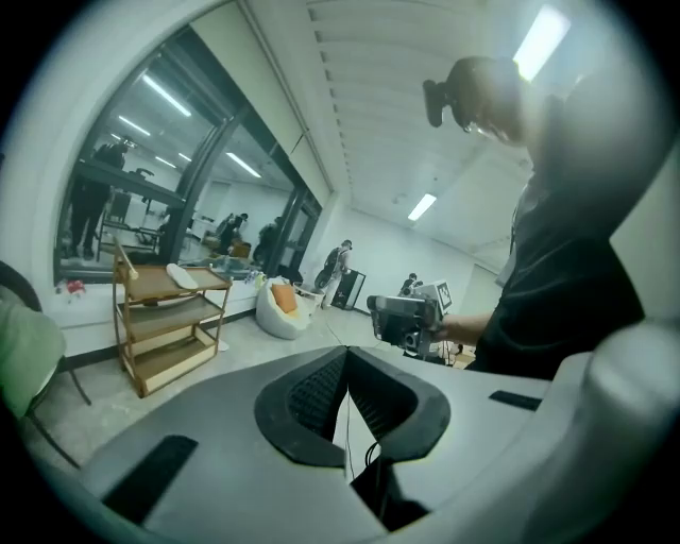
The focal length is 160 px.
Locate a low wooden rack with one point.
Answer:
(159,319)

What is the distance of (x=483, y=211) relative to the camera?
2.216m

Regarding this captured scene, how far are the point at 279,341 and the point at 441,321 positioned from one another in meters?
1.788

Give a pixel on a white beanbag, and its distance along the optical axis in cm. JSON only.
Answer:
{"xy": [283, 308], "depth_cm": 180.0}

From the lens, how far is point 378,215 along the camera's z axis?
4123mm

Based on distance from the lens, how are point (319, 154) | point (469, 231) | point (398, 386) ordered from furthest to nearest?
point (469, 231) > point (319, 154) > point (398, 386)

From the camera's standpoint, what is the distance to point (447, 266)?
399.8 cm

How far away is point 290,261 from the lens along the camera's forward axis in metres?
3.389

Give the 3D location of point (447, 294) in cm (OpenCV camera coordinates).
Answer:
(23.5, 5.3, 32.2)

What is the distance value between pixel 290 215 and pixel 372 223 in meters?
2.364

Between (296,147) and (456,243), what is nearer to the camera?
(296,147)

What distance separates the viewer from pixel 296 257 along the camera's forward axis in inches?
135.80

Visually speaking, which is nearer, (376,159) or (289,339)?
(289,339)

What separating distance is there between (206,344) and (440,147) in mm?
3099

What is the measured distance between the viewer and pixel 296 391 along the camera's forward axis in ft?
0.197

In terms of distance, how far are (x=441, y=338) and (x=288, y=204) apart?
2817 millimetres

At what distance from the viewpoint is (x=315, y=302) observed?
2.786 metres

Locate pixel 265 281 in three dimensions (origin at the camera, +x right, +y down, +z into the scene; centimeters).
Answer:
(-100.6, 12.5, 194.5)

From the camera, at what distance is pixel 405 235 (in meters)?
4.118
